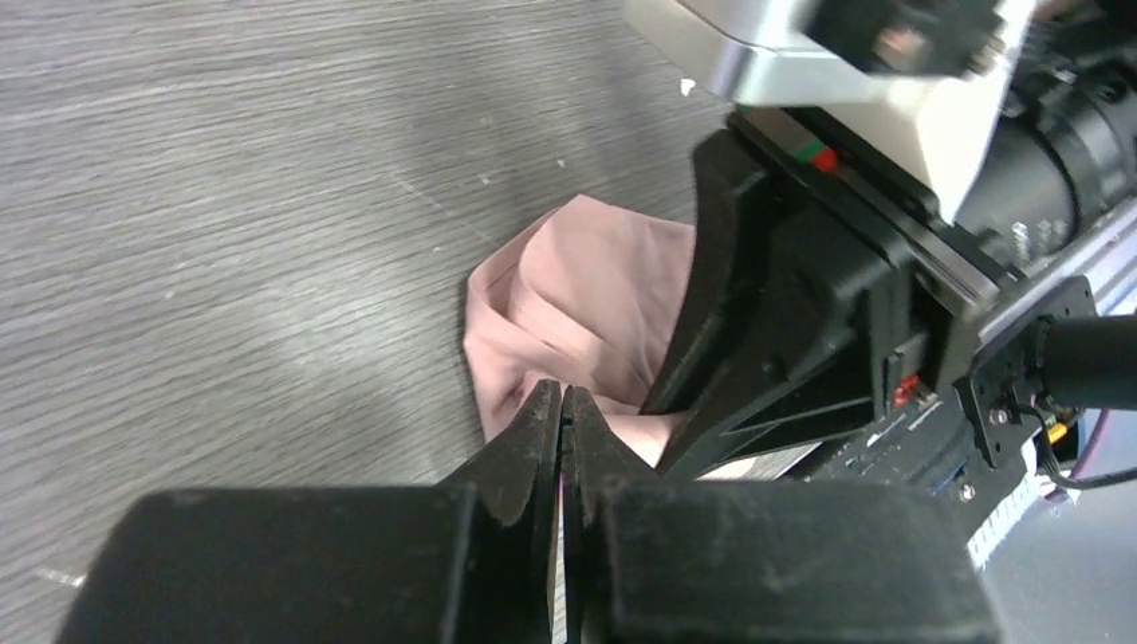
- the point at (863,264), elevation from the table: 12.7 cm
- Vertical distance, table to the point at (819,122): 11.4 cm
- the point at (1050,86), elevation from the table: 14.0 cm
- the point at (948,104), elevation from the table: 14.5 cm
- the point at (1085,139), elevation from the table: 14.4 cm
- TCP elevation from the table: 6.6 cm
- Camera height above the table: 19.9 cm
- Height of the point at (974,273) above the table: 14.1 cm
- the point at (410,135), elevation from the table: 0.0 cm
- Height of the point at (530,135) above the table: 0.0 cm
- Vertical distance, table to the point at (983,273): 14.2 cm
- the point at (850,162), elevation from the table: 12.0 cm
